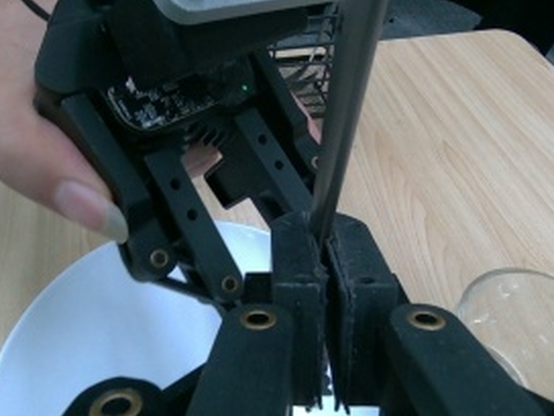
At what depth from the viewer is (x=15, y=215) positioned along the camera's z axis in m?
0.312

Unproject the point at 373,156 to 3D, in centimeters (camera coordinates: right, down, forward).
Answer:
(8.1, -4.3, 37.3)

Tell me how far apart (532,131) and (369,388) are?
1.340 ft

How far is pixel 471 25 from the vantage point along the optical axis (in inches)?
65.02

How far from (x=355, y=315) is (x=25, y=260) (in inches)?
11.02

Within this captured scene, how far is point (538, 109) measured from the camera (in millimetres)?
429

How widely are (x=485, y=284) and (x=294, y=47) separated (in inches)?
10.50

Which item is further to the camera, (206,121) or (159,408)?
(206,121)

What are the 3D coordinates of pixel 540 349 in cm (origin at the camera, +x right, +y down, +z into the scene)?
(14.4, 7.7, 23.8)

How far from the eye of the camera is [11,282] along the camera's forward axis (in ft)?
0.919

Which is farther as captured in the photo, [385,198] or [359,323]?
[385,198]

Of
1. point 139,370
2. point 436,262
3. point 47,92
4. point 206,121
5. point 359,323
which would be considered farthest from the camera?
point 436,262

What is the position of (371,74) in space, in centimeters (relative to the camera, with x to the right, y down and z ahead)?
(9.5, -13.4, 44.7)

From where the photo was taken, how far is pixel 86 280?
10.26 inches

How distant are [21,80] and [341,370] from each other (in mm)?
117

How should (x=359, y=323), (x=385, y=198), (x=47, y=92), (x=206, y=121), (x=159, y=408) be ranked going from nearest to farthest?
(x=159, y=408) < (x=359, y=323) < (x=47, y=92) < (x=206, y=121) < (x=385, y=198)

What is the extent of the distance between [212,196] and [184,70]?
0.216 metres

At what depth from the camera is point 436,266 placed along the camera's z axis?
308mm

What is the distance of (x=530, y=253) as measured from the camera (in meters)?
0.320

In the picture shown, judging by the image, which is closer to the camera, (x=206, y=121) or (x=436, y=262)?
(x=206, y=121)

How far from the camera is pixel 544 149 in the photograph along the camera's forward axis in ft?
1.290

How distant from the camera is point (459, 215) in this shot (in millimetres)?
339
